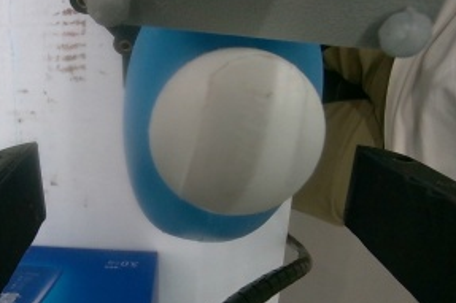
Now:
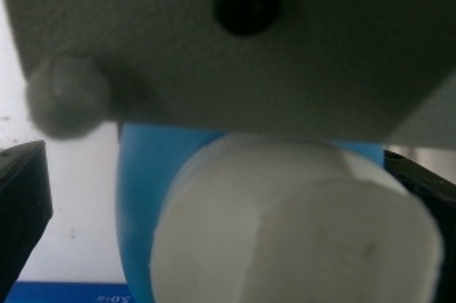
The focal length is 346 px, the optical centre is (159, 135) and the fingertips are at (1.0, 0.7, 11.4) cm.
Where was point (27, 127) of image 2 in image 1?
[44, 99]
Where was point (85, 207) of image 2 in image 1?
[96, 177]
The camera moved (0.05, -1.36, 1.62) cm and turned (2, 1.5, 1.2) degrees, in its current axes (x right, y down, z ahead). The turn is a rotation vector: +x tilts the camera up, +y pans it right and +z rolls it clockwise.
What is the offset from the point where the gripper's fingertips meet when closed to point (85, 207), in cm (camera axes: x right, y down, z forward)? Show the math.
Match in image 1: (96, 177)
Lens distortion: small
Without the rotation = (96, 177) rotated by (-2, -1.5, -1.2) degrees = (87, 191)
Parallax in y = 191 - 207 = -16 px
Pixels from centre = 191 - 135 = 56 px
Depth = (focal length × move down - pixels from centre × move ahead) / parallax = (346 × (-1.36) - 56 × 1.62) / (-16) = (-470.56 - 90.72) / (-16) = -561.28 / (-16) = 35.1 cm
Right of the camera = (x - centre x) × depth / focal length = (85 - 159) × 35.1 / 346 = -7.5 cm
Down from the camera = (y - centre y) × depth / focal length = (207 - 135) × 35.1 / 346 = 7.3 cm
From the fingertips = (right, down, depth) - fingertips = (-7.5, 7.3, 35.1) - (1.0, 0.7, 11.4) = (-8.5, 6.6, 23.7) cm
Between the fingers? no
